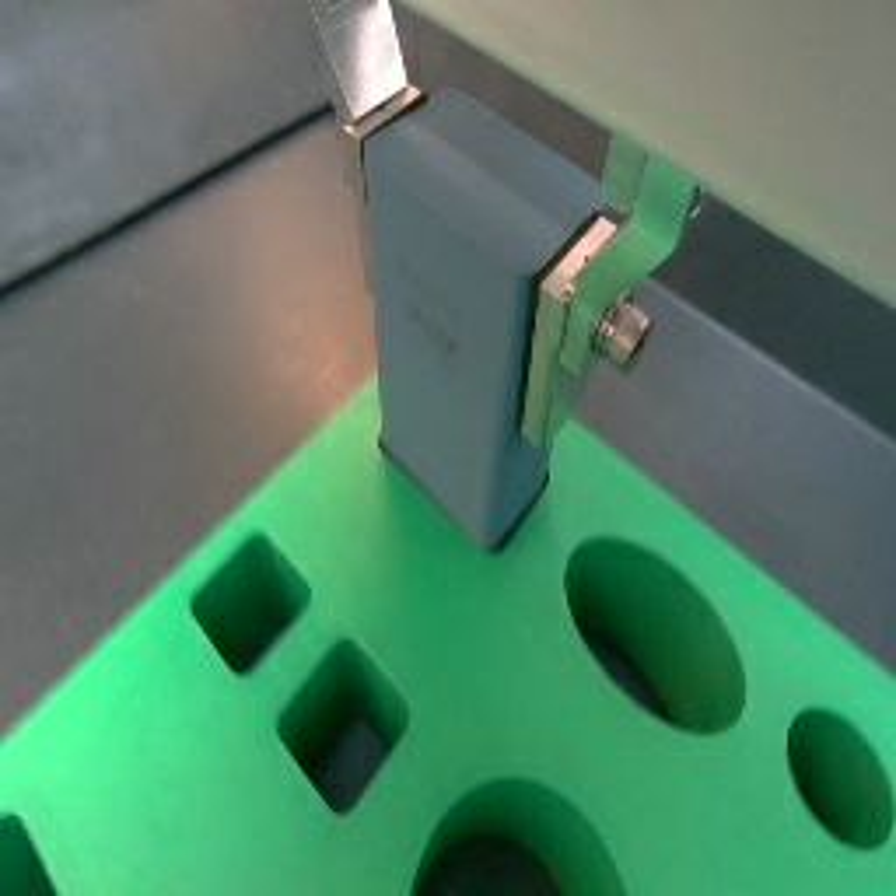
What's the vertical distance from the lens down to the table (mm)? 194 mm.
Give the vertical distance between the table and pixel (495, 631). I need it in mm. 49 mm.
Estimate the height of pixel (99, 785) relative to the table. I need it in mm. 48 mm.
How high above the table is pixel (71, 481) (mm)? 0 mm.
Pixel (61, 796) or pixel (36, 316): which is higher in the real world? Pixel (61, 796).
